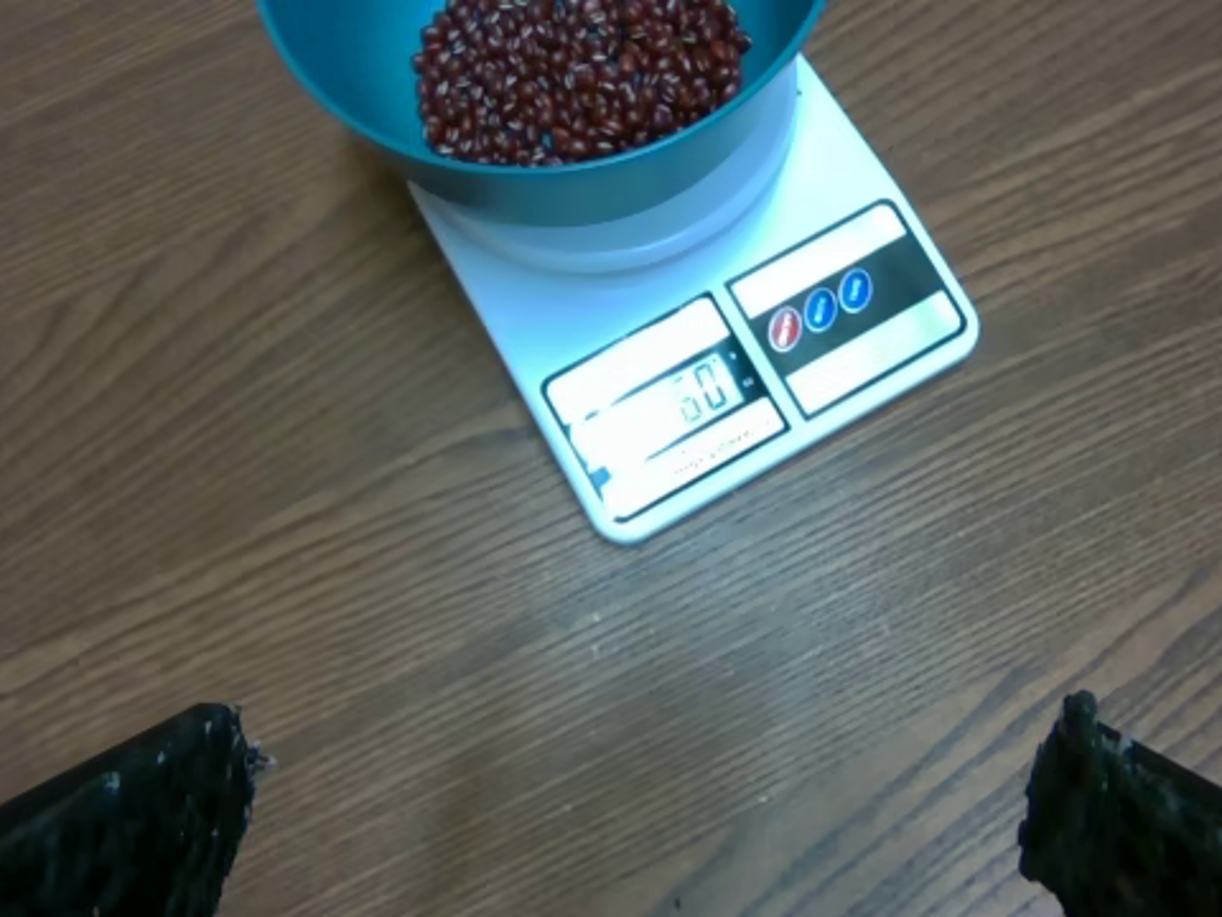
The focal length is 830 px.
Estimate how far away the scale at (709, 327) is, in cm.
29.5
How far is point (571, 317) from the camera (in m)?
0.285
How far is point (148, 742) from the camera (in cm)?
7.9
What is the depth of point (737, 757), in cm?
27.1
